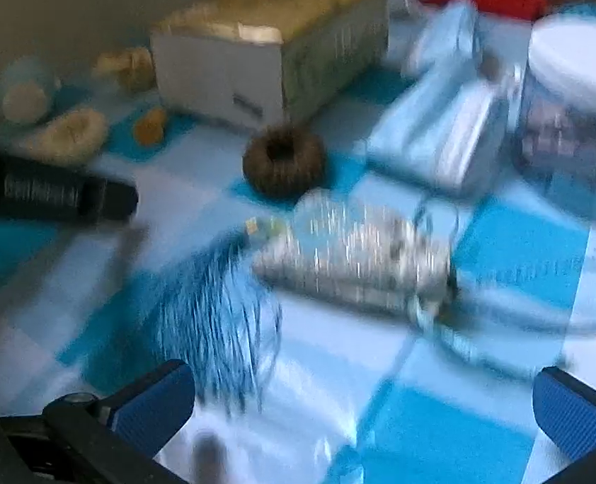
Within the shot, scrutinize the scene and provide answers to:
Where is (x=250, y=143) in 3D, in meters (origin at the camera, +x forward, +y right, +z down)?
(0.261, -0.024, -0.049)

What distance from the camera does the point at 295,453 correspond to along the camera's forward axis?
0.503 ft

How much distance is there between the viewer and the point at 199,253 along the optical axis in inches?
8.77

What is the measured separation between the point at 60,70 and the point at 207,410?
331 mm

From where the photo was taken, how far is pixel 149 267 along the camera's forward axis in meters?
0.219

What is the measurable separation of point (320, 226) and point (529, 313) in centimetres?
8.7

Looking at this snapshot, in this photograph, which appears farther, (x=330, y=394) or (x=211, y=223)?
(x=211, y=223)

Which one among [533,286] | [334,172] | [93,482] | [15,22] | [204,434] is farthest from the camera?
[15,22]

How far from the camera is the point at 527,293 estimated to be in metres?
0.194

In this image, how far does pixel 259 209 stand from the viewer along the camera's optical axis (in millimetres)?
244

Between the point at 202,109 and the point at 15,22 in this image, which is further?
the point at 15,22

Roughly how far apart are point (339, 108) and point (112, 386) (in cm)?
20.7

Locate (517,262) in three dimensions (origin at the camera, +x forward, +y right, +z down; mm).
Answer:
(207, 91, 9)

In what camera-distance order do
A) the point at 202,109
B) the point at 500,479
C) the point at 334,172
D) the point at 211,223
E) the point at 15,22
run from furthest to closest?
the point at 15,22
the point at 202,109
the point at 334,172
the point at 211,223
the point at 500,479

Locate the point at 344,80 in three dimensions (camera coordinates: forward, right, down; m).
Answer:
(0.317, 0.027, -0.100)

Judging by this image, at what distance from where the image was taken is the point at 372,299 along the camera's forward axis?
18.6 cm

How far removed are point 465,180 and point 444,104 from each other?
0.049m

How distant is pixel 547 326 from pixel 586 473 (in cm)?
13.1

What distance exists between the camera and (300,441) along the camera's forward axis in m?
0.156

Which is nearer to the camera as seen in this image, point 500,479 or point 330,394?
point 500,479

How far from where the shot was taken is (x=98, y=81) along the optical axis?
37.1 cm

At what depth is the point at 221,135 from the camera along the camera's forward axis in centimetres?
29.4

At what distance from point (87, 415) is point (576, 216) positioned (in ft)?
0.730
